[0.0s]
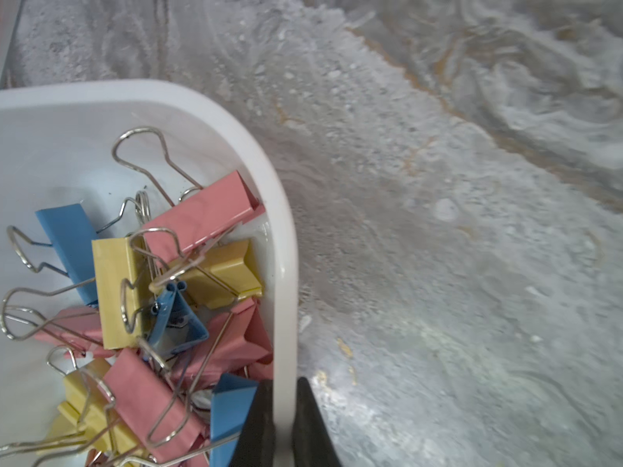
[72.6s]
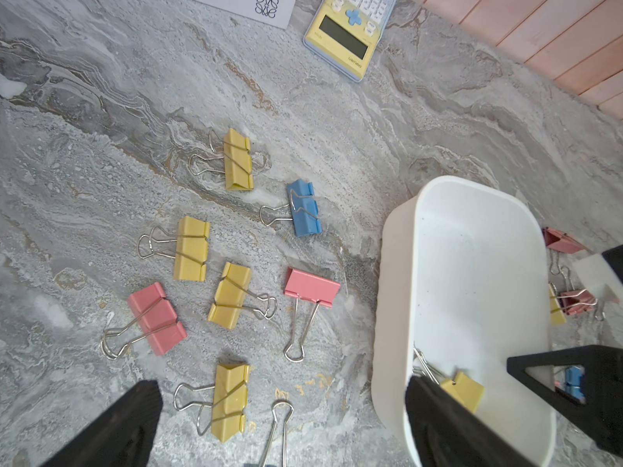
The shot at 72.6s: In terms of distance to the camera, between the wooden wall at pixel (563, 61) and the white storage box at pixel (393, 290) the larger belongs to the wooden wall.
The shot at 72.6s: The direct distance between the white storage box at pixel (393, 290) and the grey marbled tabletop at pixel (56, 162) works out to 30.7 centimeters.
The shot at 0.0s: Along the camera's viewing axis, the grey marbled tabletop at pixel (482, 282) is 13.2 centimeters out.
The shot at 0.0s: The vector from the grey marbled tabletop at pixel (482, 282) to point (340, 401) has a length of 8.9 centimeters.
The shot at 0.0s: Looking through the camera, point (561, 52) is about 12.6 centimeters away.
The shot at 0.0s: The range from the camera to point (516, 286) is 13.2 centimeters.
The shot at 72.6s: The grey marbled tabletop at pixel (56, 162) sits 19.5 centimeters from the camera.
